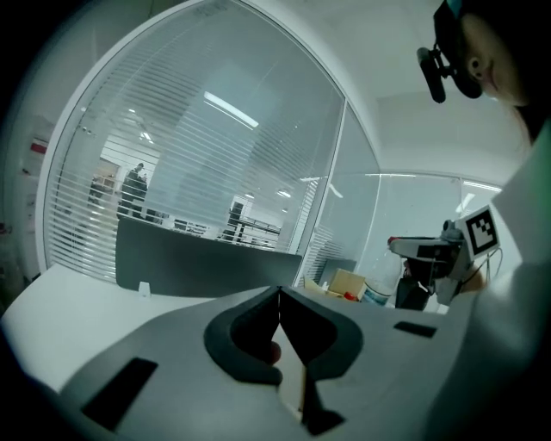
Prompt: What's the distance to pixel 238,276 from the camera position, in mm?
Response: About 518 mm

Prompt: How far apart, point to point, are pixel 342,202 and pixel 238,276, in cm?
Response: About 91.5 cm

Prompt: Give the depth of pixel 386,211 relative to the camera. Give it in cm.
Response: About 150.0 cm

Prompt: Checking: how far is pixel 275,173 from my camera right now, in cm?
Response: About 60.7 cm

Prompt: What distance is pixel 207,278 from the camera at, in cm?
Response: About 43.9 cm

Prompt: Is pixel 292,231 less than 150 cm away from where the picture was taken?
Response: Yes

